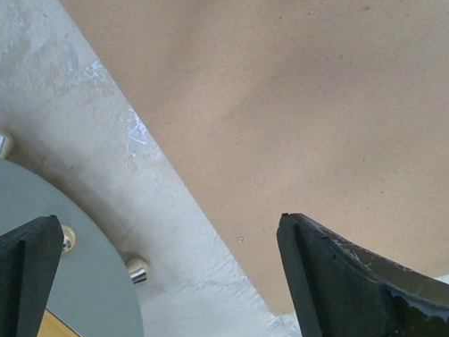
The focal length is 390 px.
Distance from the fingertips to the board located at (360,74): 15.0 cm.
